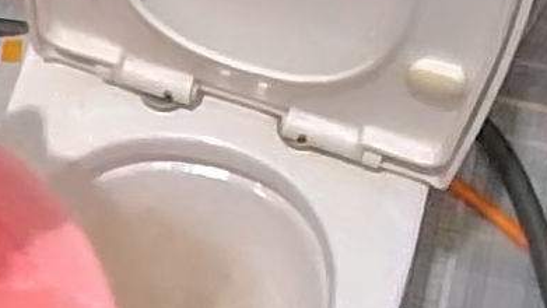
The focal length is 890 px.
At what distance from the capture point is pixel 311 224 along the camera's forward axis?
799 millimetres

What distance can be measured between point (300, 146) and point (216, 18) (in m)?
0.15

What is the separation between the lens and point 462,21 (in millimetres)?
635

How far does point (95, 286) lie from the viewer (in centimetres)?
68.5

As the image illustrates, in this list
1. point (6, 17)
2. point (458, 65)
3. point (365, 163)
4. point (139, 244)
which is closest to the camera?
point (458, 65)

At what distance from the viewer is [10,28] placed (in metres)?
1.26

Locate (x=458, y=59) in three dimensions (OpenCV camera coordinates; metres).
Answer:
(0.131, -0.067, 0.656)

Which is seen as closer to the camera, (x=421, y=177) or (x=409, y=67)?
(x=409, y=67)

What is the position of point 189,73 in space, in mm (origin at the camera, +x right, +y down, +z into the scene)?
(-73, -69, 769)

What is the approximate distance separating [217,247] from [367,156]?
0.696 feet

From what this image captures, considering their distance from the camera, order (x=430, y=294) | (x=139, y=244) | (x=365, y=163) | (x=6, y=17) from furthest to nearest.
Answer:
(x=6, y=17), (x=430, y=294), (x=139, y=244), (x=365, y=163)

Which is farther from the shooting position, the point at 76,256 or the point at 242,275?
the point at 242,275

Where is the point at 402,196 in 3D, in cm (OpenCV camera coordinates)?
(11.2, 3.8, 79.0)

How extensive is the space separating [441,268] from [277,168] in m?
0.46

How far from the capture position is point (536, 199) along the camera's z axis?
1186mm

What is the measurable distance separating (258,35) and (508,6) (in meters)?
0.19

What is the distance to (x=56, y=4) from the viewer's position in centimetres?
73.8

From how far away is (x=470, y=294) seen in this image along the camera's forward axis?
3.822 feet

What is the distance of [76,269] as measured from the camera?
69.0 centimetres

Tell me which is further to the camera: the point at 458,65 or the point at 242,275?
the point at 242,275

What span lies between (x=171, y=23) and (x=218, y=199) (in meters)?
0.26

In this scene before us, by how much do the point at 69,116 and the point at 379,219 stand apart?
0.32 metres

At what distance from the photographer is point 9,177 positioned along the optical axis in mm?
671
